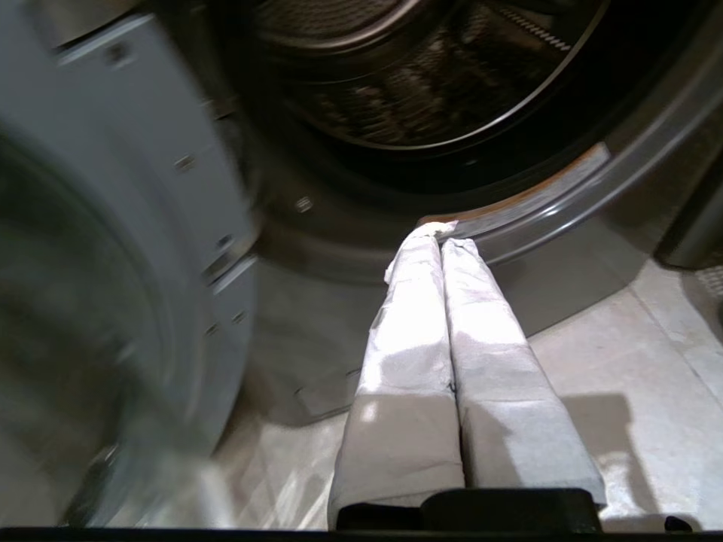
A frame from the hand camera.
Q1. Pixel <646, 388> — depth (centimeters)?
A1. Roughly 70.5 cm.

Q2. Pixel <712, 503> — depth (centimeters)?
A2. Roughly 60.8 cm.

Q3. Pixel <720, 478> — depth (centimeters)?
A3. Roughly 62.6 cm.

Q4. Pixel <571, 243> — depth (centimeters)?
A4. Roughly 60.8 cm.

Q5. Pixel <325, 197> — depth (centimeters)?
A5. Roughly 43.3 cm.

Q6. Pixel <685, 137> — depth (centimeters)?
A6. Roughly 52.8 cm.

